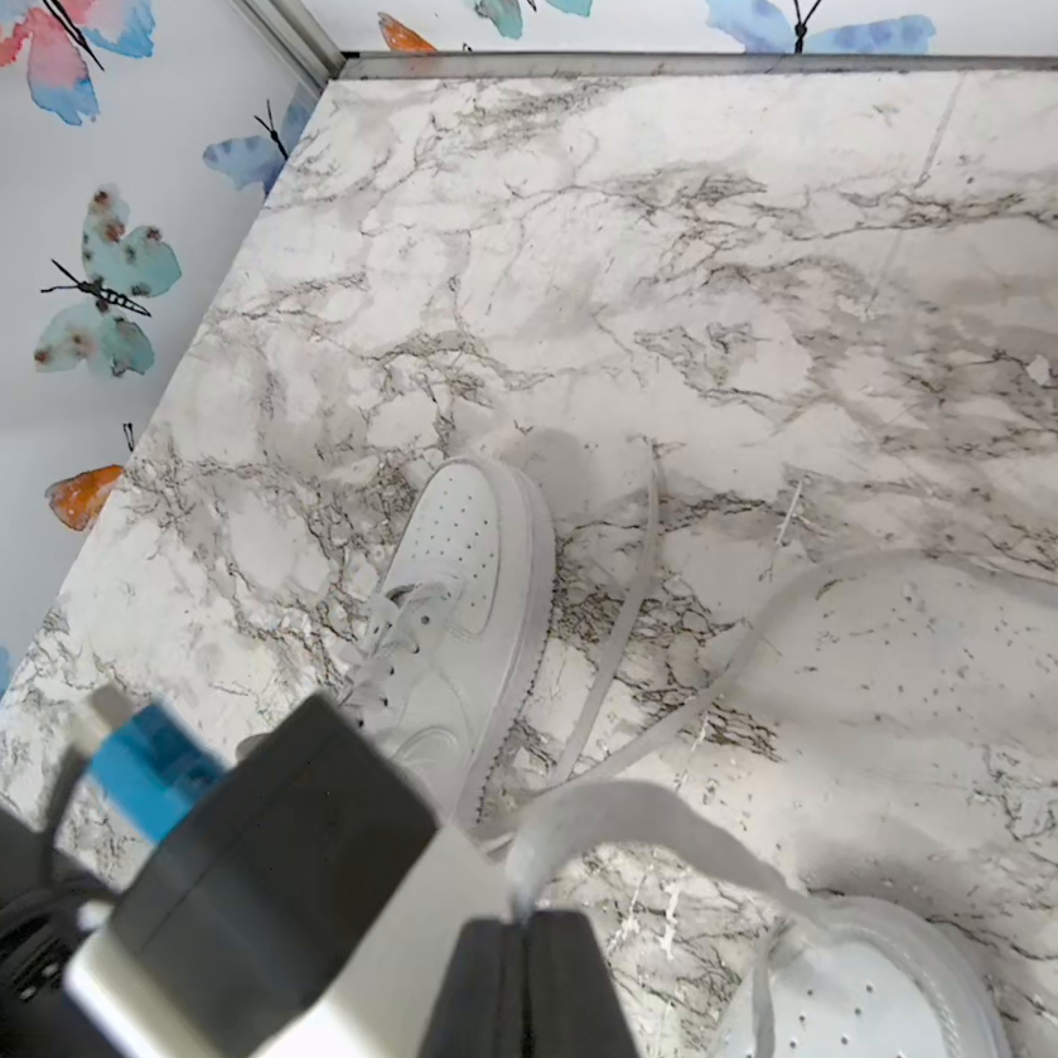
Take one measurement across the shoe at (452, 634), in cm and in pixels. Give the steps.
True size ~ 8.4 cm
Endpoints: (371, 604), (536, 666)
Size in the image = sqrt((536 - 371)**2 + (666 - 604)**2) = 176 px
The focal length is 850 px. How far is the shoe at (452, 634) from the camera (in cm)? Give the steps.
Distance = focal length * true size / size in the image = 850 * 8.4 / 176 = 40.6 cm
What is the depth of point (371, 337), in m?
0.58
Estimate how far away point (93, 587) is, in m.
0.64
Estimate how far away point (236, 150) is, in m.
0.75
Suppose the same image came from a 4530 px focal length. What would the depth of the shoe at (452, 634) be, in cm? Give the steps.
Distance = focal length * true size / size in the image = 4530 * 8.4 / 176 = 216.2 cm
